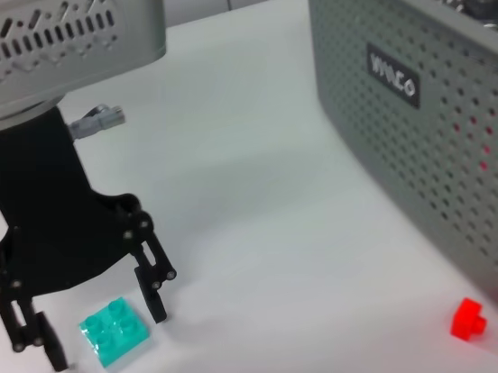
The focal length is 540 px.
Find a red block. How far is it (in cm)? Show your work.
Position in the image: (466, 320)
Edge pixels: (461, 339), (479, 303)
Apparent size = sqrt((479 - 461)^2 + (339 - 303)^2) = 40 px
Actual size ≈ 2.1 cm
Depth = focal length * actual size / apparent size = 540 * 2.1 / 40 = 28.4 cm
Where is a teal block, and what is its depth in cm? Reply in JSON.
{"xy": [115, 332], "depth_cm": 31.9}
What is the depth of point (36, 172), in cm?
22.6
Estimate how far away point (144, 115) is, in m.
0.517
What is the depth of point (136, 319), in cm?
32.5
